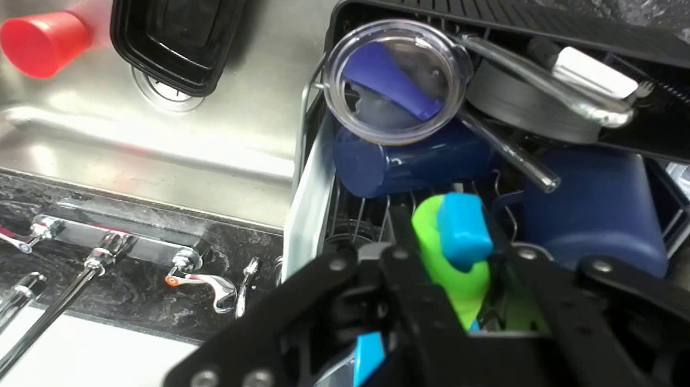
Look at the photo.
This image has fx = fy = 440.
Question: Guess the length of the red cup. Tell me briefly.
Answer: Roughly 4.0 inches at its longest.

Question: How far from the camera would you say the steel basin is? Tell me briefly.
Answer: Depth: 28.2 inches.

